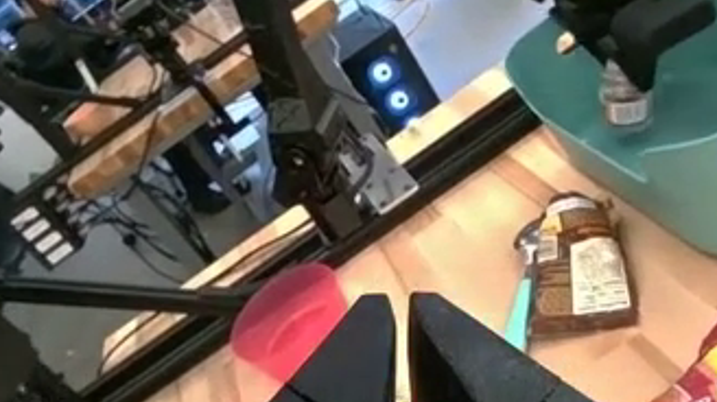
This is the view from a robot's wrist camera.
Query: In the camera frame (x right, y down, z forward), what are the coordinates of the brown sachet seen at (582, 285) if the origin is placed at the point where the gripper's fingertips meet? Use meters.
Result: 0.163, 0.035, 0.414
